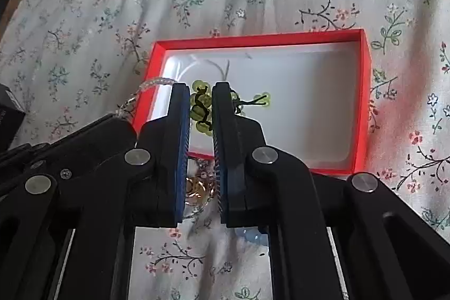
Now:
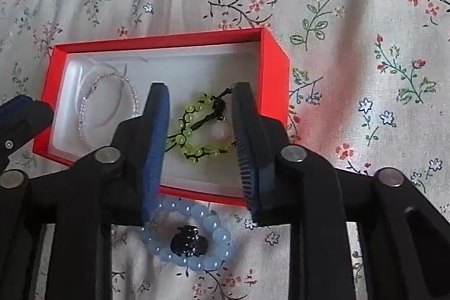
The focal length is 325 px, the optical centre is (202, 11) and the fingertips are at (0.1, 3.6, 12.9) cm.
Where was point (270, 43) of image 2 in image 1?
[365, 44]
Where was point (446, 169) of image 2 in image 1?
out of view
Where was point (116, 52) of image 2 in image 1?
[220, 49]
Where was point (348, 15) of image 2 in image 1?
[418, 25]
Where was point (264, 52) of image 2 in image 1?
[363, 51]
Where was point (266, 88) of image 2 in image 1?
[363, 82]
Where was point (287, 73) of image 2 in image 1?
[370, 73]
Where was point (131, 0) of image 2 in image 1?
[223, 6]
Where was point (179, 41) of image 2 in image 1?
[286, 40]
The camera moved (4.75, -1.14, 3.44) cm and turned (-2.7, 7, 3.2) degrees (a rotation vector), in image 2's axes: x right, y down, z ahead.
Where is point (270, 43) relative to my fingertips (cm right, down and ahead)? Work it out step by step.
In image 1: (365, 44)
Lens distortion: too large to triangulate
Depth ≈ 17.4 cm
Right of the camera = (x - centre x) · depth / focal length = (270 - 202) · 17.4 / 325 = 3.6 cm
Down from the camera = (y - centre y) · depth / focal length = (43 - 11) · 17.4 / 325 = 1.7 cm
Offset = (right, down, depth) - fingertips = (3.6, 1.7, 17.4) - (0.1, 3.6, 12.9) = (3.5, -1.9, 4.5) cm
Between the fingers? no
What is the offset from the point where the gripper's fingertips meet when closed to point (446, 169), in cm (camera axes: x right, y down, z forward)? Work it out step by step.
In image 1: out of view, so can't triangulate
Depth ≈ 13.7 cm
Right of the camera ≈ 14.7 cm
Down from the camera ≈ 9.5 cm
Offset = (right, down, depth) - fingertips = (14.7, 9.5, 13.7) - (0.1, 3.6, 12.9) = (14.6, 5.9, 0.8) cm
Between the fingers? no
